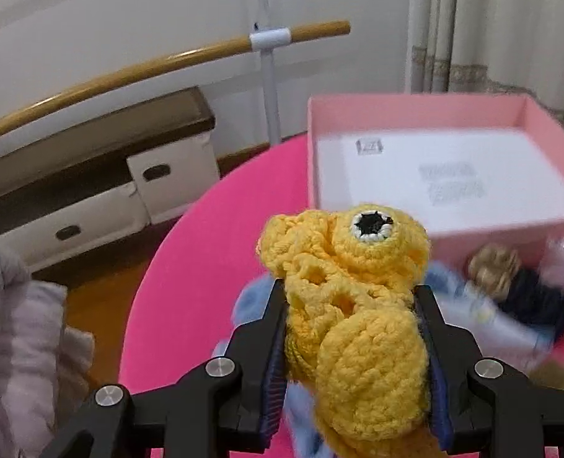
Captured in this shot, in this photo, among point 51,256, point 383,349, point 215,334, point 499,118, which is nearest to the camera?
point 383,349

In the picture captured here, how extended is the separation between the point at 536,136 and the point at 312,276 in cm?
41.1

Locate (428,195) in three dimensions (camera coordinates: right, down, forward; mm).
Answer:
(135, -30, 344)

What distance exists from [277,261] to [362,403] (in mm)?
51

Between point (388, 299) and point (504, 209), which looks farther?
point (504, 209)

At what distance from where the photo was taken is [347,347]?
0.284ft

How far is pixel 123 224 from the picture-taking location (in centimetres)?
126.4

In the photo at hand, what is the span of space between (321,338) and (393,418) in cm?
2.7

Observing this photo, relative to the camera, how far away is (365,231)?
0.367ft

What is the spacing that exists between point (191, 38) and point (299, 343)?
55.79 inches

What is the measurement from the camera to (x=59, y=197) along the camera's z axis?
3.808 feet

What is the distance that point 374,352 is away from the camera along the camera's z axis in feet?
0.274

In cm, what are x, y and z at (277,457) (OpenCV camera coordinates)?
(-0.7, 12.8, 19.3)

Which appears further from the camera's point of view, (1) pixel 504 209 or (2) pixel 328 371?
(1) pixel 504 209

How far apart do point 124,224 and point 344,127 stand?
1030 millimetres

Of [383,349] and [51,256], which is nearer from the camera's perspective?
[383,349]

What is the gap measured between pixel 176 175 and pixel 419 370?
4.025 feet

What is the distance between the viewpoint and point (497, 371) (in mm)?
69

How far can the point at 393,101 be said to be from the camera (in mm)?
407

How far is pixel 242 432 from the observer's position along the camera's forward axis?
67 mm

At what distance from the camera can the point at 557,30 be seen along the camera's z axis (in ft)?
2.932

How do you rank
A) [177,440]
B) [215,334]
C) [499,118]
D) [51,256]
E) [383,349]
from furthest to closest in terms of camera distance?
[51,256] > [499,118] > [215,334] > [383,349] > [177,440]

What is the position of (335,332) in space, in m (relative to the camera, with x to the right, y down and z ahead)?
(0.012, 0.024, 0.089)
